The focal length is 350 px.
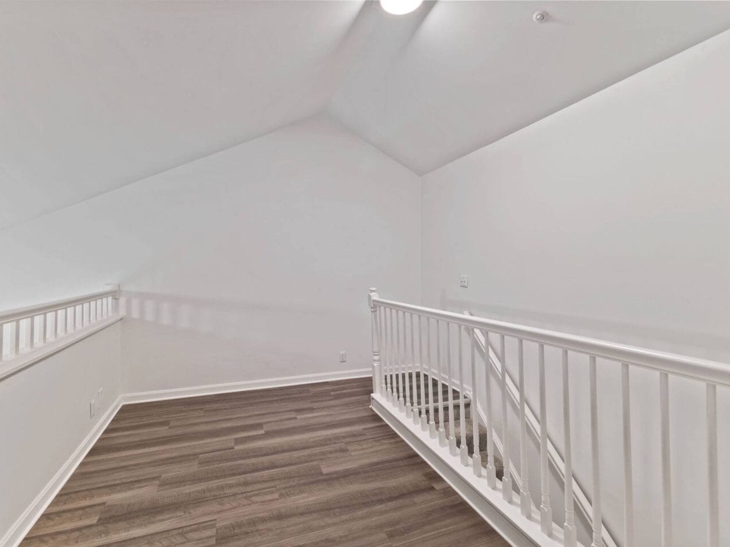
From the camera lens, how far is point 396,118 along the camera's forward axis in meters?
3.39

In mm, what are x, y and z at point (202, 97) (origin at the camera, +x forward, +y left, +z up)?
(2330, 1118, 1208)

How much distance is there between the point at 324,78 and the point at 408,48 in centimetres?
77

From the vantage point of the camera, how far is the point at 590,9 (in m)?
1.83

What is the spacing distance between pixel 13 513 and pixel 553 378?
3183 millimetres

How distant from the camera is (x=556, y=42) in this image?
206cm

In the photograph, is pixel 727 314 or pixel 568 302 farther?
pixel 568 302

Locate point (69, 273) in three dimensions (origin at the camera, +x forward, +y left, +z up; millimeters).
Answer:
(2971, 2644, 2)

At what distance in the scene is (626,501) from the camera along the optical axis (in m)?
1.19

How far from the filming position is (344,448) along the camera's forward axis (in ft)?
7.86

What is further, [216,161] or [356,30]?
[216,161]

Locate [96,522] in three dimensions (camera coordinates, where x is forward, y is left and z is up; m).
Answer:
(1.67, 1.34, -1.24)

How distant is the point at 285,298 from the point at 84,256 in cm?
186

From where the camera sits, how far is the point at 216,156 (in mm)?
3456

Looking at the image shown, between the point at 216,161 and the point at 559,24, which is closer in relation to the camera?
the point at 559,24

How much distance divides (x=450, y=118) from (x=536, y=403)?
2.44 m

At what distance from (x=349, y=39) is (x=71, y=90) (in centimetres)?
174

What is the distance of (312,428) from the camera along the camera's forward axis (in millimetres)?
2690

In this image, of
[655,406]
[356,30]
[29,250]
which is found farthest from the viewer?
[29,250]

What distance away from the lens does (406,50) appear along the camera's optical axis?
2.56 m

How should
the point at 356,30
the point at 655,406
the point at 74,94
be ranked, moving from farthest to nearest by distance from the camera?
the point at 356,30
the point at 655,406
the point at 74,94

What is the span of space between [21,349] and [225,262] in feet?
6.14

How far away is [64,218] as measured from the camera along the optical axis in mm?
2958
